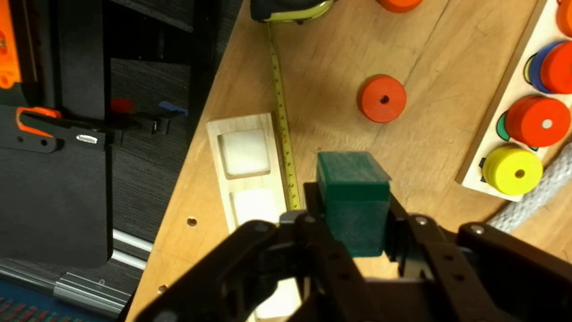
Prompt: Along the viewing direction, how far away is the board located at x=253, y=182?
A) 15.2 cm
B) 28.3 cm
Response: B)

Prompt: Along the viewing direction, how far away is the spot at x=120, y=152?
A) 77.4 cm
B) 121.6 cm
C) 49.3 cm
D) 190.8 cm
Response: B)

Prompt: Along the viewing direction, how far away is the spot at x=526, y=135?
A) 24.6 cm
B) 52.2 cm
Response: A)

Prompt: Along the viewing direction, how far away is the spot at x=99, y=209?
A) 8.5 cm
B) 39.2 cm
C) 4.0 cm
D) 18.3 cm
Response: B)

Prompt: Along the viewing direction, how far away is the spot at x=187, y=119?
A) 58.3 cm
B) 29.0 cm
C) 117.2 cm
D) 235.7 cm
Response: C)

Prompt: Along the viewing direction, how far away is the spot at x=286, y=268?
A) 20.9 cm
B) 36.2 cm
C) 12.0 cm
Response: C)

